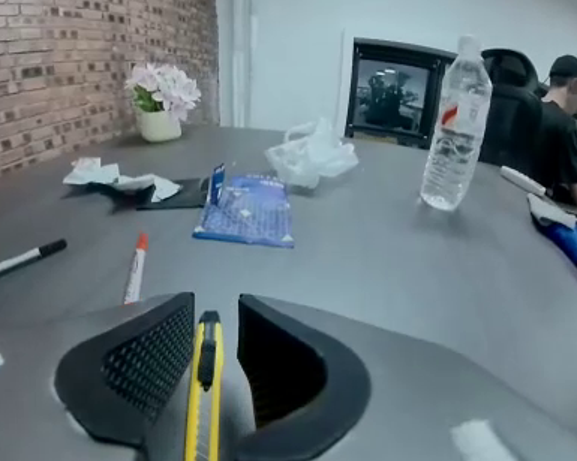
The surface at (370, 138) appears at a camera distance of 2.26 m.
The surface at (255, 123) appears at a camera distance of 2.16 m.
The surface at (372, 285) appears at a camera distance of 0.20 m.
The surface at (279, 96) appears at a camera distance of 2.00 m.
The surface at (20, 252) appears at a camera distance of 0.13 m.
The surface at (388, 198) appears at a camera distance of 0.33 m.
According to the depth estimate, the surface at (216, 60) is 1.87 m from the camera.
